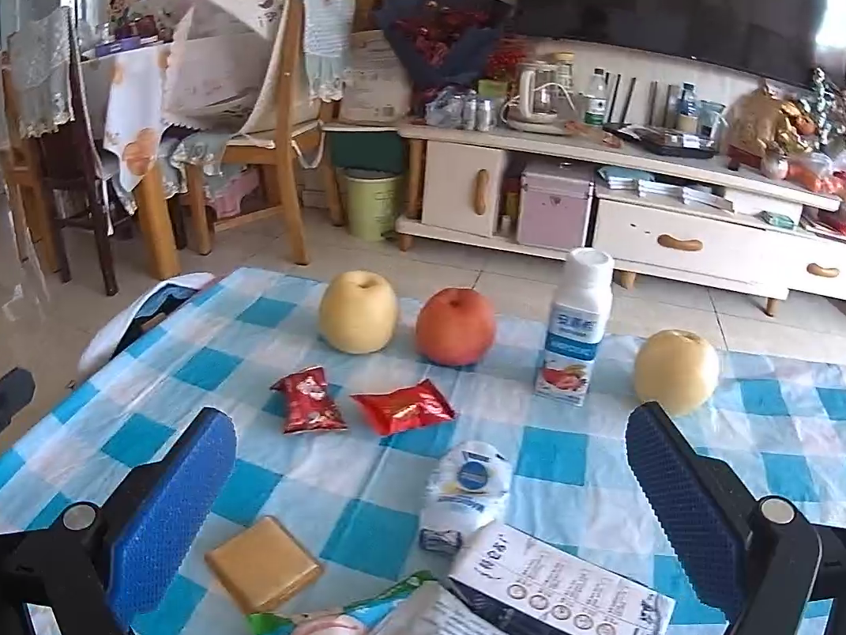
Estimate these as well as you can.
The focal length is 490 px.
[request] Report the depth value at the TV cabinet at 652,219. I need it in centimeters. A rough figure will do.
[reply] around 135 centimeters
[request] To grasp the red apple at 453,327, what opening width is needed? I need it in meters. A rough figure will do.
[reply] around 0.08 meters
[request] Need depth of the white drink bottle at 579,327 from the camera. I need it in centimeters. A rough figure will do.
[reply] around 38 centimeters
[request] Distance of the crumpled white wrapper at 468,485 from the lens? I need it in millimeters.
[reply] around 323 millimeters
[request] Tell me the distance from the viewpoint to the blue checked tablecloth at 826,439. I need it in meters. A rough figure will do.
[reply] around 0.34 meters
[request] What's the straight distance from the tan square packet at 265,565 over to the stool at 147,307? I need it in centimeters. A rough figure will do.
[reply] around 37 centimeters
